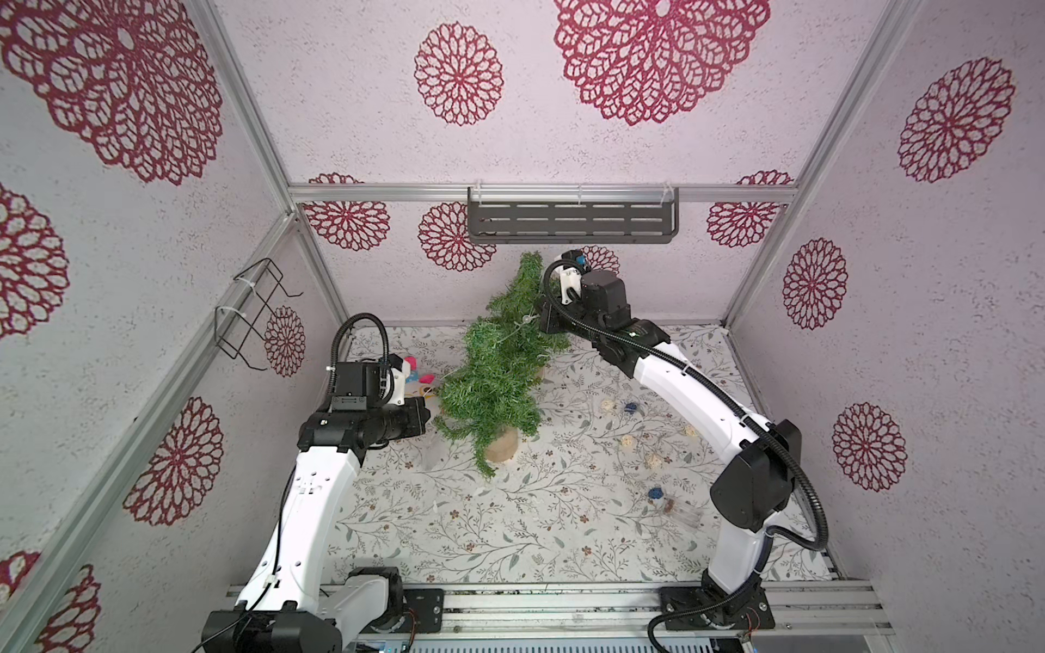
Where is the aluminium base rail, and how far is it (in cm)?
(612, 612), 76.7 cm
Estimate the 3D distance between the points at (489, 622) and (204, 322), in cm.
74.3
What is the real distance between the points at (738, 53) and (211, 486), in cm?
126.5
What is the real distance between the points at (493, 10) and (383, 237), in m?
0.548
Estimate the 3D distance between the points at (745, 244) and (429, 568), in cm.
110.3
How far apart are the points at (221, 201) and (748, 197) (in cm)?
112.3
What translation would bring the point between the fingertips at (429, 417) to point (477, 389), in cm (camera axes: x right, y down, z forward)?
9.7, -5.6, -3.7
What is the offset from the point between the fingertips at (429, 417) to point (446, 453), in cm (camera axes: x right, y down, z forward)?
-0.2, 11.0, 17.9
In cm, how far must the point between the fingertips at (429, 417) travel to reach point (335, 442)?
27.3
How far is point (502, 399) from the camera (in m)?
0.731
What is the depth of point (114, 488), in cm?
52.8
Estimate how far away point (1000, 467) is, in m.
0.577
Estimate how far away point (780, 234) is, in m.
1.019
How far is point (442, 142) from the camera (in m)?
0.874
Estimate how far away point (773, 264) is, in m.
1.080
